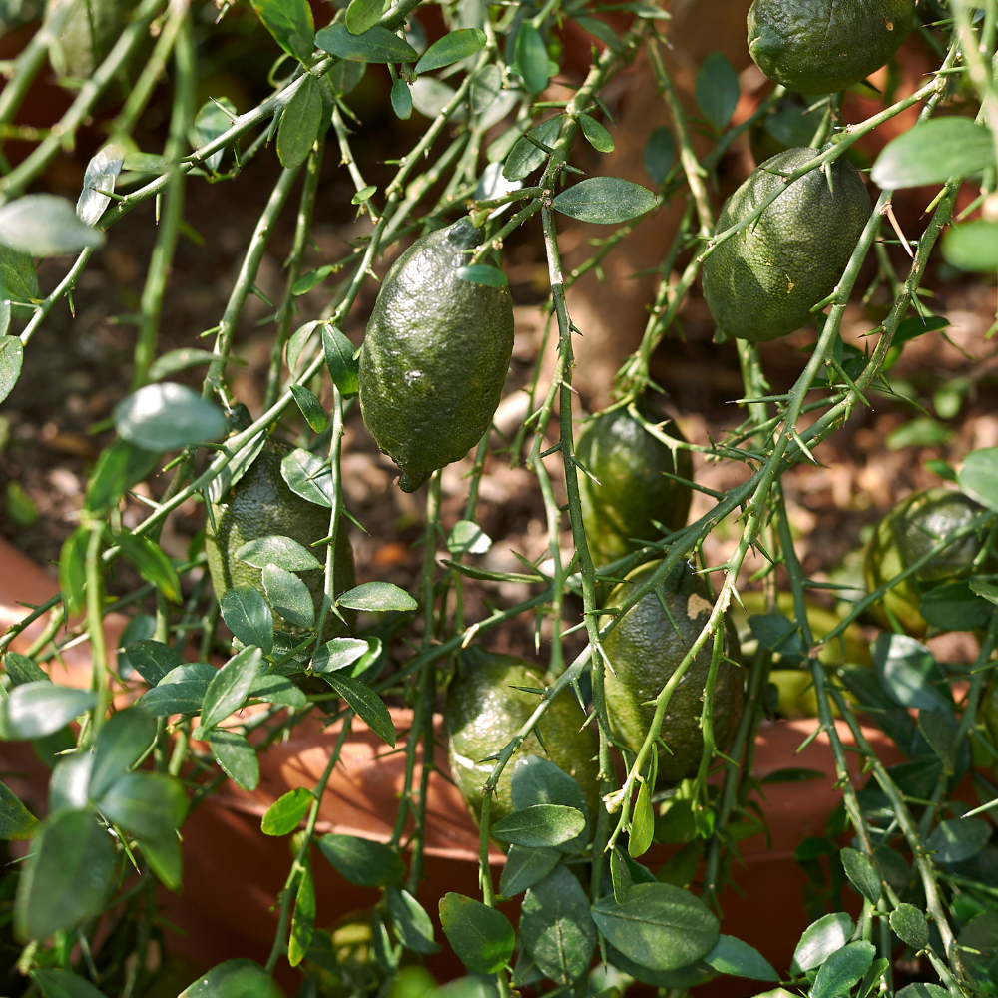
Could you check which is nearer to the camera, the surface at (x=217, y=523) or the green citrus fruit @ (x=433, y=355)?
The green citrus fruit @ (x=433, y=355).

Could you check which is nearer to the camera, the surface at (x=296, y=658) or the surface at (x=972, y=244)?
The surface at (x=972, y=244).

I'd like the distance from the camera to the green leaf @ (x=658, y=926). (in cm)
27.5 cm.

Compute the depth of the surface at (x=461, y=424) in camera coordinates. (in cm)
27.8 cm.

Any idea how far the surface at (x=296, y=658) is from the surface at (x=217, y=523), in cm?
5.0 cm.

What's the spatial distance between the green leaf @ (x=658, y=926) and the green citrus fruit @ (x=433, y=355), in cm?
13.4 cm.

